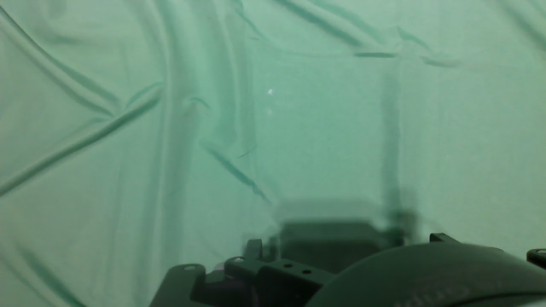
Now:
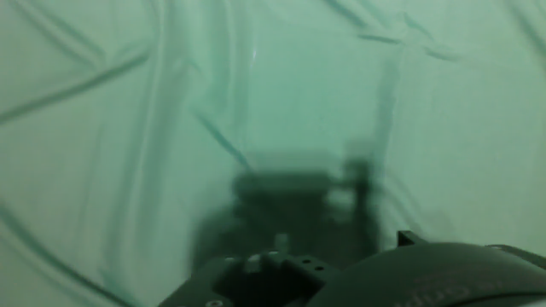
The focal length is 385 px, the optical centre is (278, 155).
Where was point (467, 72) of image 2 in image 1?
[469, 76]
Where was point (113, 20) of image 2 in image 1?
[124, 71]
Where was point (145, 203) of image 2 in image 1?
[167, 240]
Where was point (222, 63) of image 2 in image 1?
[227, 97]
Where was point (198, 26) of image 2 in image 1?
[202, 66]
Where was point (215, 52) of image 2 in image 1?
[220, 88]
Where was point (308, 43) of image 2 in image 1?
[307, 69]
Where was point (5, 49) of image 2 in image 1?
[29, 108]
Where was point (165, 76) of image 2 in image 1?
[176, 116]
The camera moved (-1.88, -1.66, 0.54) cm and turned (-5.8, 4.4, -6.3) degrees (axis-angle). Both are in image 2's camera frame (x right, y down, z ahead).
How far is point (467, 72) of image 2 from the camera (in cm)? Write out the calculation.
In image 1: (469, 76)
Lens distortion: small
Corrected for the turn = (469, 76) rotated by (5.8, -4.4, 6.3) degrees = (447, 58)
Disparity in x = 447 - 467 = -20 px
Pixels from centre = 447 - 278 = 169 px
Depth = (focal length · move right - pixels from centre · move ahead) / disparity = (385 · (-1.88) - 169 · 0.54) / (-20) = (-723.8 - 91.26) / (-20) = -815.06 / (-20) = 40.8 cm
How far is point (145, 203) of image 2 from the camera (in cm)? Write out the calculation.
In image 1: (167, 240)
Lens distortion: small
Corrected for the turn = (167, 240) rotated by (5.8, -4.4, 6.3) degrees = (130, 187)
Disparity in y = 187 - 203 = -16 px
Pixels from centre = 187 - 155 = 32 px
Depth = (focal length · move down - pixels from centre · move ahead) / disparity = (385 · (-1.66) - 32 · 0.54) / (-16) = (-639.1 - 17.28) / (-16) = -656.38 / (-16) = 41.0 cm
